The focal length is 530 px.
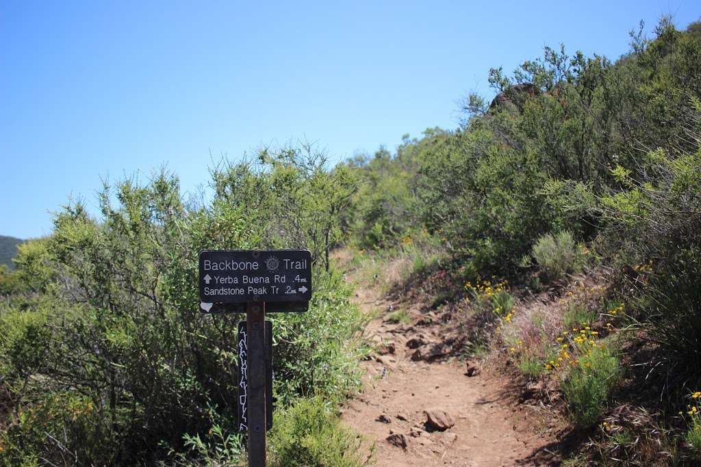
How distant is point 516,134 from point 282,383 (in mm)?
6659

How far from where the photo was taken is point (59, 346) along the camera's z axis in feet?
19.4

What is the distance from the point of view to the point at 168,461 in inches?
208

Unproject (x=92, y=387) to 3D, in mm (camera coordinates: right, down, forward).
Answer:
(-2831, 1692, 5812)

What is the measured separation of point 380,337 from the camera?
848 centimetres

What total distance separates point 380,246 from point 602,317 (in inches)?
401

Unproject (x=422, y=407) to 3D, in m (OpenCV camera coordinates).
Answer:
(0.81, 1.96, 5.96)

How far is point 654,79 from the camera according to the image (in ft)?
25.7

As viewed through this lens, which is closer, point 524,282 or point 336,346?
point 336,346

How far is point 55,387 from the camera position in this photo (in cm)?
596

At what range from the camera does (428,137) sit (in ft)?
90.2

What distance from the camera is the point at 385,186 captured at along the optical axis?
61.0ft

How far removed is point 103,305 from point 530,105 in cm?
774

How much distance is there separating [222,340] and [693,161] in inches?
177

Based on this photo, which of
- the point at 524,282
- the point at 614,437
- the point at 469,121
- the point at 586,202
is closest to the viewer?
the point at 614,437

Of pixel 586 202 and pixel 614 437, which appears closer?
pixel 614 437

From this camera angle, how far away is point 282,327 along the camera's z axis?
201 inches

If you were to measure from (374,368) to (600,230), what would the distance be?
384cm

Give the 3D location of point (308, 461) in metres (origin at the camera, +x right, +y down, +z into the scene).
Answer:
(-0.32, 1.73, 4.00)

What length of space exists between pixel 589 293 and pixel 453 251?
14.1 ft

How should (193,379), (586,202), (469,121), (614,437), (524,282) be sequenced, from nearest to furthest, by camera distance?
(614,437) → (193,379) → (586,202) → (524,282) → (469,121)

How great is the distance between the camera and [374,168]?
82.1ft

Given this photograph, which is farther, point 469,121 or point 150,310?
point 469,121
